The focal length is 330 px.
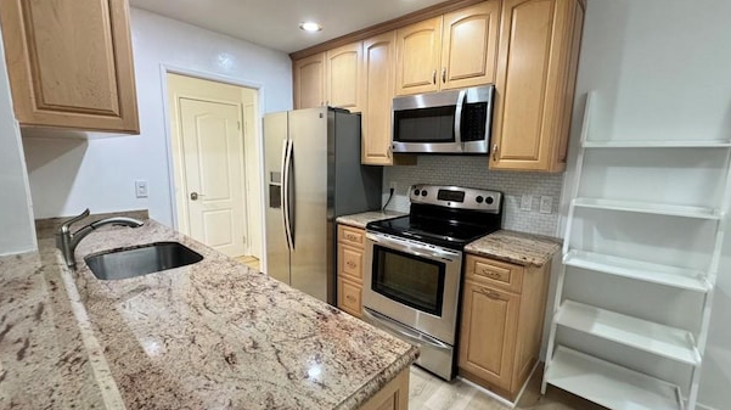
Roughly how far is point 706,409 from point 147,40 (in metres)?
4.10

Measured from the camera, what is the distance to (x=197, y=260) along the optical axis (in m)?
1.59

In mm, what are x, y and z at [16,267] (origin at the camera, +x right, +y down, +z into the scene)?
(-1025, 183, 984)

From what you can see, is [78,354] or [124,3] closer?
[78,354]

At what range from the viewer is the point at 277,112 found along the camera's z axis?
9.68 ft

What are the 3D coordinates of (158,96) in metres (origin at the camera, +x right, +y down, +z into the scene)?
(-1.52, -0.80, 2.46)

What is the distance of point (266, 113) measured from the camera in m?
3.06

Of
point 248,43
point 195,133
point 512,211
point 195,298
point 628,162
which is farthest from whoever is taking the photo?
point 195,133

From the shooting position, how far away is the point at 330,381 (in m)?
0.68

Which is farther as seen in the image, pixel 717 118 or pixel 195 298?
pixel 717 118

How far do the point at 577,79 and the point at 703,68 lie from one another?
0.54m

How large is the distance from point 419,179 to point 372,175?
42 centimetres

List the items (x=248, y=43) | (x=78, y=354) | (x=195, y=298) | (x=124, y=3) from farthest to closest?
(x=248, y=43) → (x=124, y=3) → (x=195, y=298) → (x=78, y=354)

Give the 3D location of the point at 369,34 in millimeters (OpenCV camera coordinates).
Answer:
(31, -1308, 2530)

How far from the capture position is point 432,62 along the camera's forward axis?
221 cm

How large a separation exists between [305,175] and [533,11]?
1869mm

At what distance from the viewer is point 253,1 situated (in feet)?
6.98

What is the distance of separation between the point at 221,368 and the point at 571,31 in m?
2.17

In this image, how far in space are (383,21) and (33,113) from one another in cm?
203

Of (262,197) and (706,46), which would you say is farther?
(262,197)

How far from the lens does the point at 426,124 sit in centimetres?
226

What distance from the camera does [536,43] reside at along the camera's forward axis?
178 centimetres

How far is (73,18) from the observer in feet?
4.38
